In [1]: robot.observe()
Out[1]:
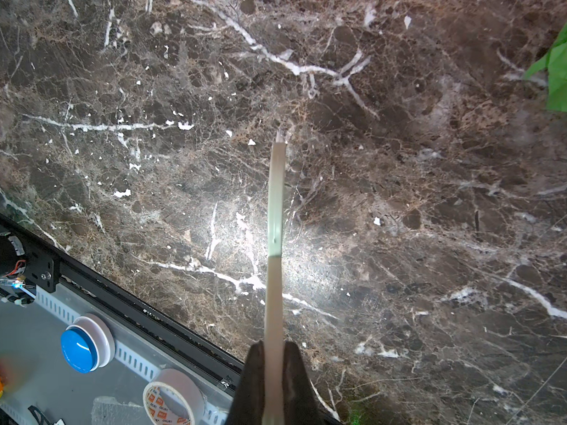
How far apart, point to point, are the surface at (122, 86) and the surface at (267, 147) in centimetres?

20.6 cm.

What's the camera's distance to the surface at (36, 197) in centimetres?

37.2 cm.

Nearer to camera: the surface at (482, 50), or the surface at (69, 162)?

The surface at (482, 50).

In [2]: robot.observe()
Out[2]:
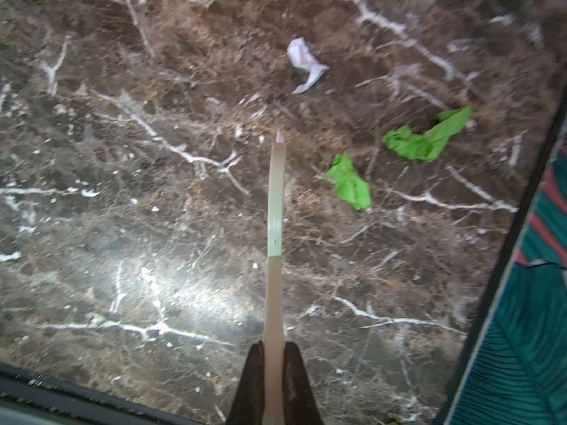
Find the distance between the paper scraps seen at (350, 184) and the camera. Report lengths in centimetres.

30.2 cm.

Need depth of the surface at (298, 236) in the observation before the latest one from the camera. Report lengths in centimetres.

26.1 cm.

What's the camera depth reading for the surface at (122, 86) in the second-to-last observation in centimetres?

29.2 cm.

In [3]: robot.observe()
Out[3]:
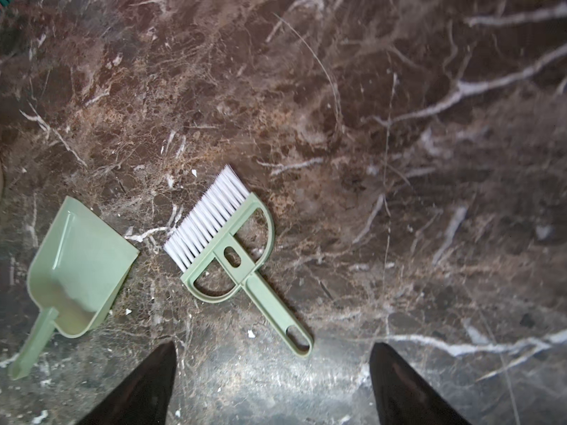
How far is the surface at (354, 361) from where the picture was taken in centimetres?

18.8 cm.

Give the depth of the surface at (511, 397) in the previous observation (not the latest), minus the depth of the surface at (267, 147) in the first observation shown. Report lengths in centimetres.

8.4 cm.

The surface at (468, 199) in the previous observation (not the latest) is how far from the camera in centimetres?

33.7 cm.

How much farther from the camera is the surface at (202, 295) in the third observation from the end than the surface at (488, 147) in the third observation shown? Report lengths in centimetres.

13.5 cm.

